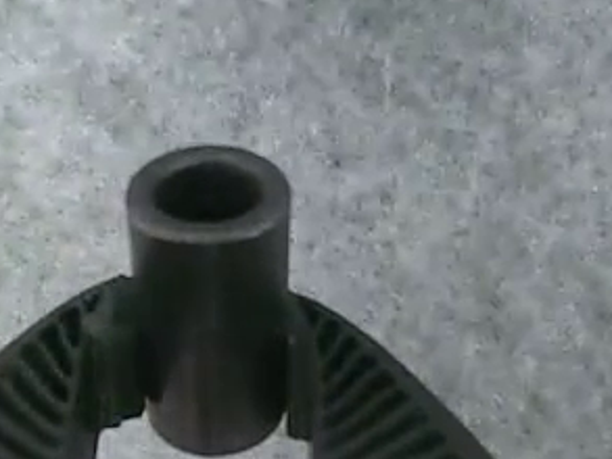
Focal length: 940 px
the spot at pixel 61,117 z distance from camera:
21.0 cm.
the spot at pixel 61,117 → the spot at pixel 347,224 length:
6.9 cm.
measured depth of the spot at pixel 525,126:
20.2 cm.
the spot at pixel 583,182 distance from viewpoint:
20.2 cm.
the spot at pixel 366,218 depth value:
20.6 cm.
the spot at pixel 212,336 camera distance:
11.4 cm.
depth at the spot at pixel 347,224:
20.7 cm.
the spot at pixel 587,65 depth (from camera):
20.0 cm.
